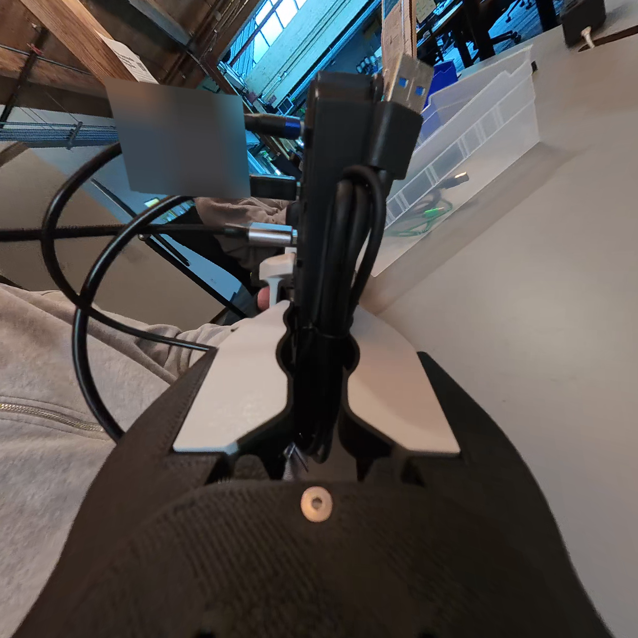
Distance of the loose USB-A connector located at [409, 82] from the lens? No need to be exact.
It's about 3 inches away.
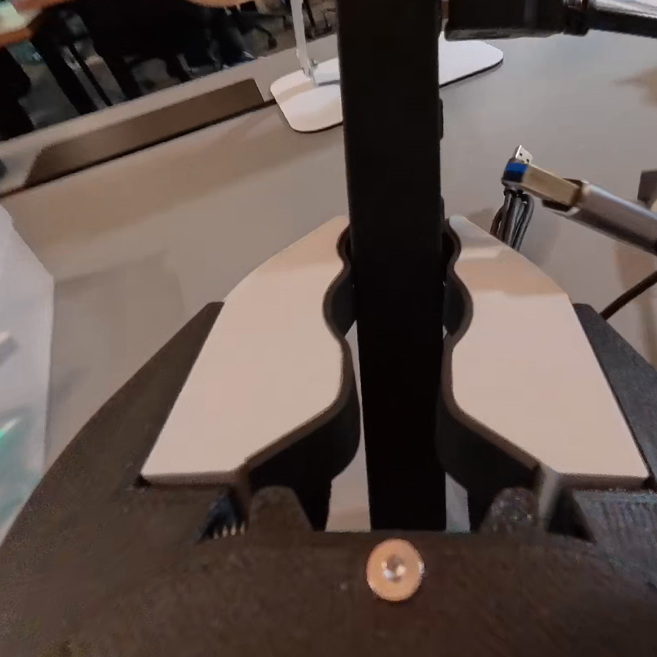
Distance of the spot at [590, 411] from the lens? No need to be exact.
It's about 3 inches away.
